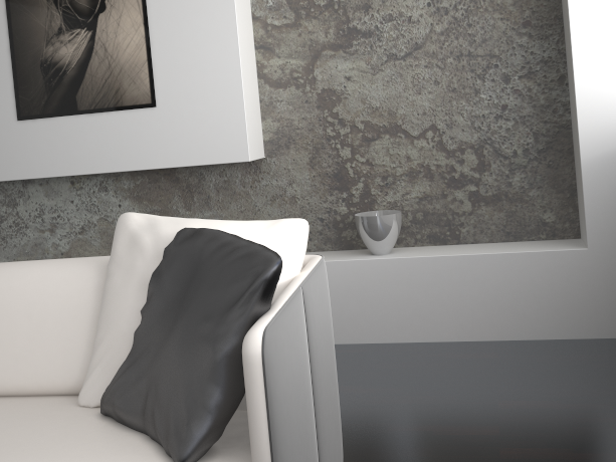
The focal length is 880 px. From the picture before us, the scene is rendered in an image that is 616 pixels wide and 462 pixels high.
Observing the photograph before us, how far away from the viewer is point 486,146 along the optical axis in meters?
4.16

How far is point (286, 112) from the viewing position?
14.2ft

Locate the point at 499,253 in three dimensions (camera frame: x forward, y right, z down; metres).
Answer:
(3.95, 0.83, 0.09)

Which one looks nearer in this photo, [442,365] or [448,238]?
[442,365]

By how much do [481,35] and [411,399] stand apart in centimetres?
175

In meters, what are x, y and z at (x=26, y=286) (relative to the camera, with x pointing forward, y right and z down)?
(2.47, -0.79, 0.16)

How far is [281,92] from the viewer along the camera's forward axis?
14.2ft

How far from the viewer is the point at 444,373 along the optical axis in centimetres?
360

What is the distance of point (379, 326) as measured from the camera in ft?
13.5

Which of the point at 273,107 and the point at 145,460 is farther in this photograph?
the point at 273,107

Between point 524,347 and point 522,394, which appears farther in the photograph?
point 524,347

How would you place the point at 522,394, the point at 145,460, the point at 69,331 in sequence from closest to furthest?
the point at 145,460
the point at 69,331
the point at 522,394

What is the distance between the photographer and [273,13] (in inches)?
168

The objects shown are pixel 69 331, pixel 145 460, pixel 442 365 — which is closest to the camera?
pixel 145 460

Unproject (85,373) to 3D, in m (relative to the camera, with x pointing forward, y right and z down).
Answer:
(2.38, -0.59, 0.38)

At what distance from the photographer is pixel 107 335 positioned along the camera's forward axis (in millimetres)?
2301

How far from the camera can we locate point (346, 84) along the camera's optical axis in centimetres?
425

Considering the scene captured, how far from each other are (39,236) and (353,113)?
181 cm

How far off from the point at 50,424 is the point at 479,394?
171cm

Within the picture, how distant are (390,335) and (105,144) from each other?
5.35ft

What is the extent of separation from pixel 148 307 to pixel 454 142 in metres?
2.36

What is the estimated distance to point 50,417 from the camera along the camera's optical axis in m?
2.21

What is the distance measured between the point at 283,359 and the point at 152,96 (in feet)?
8.42
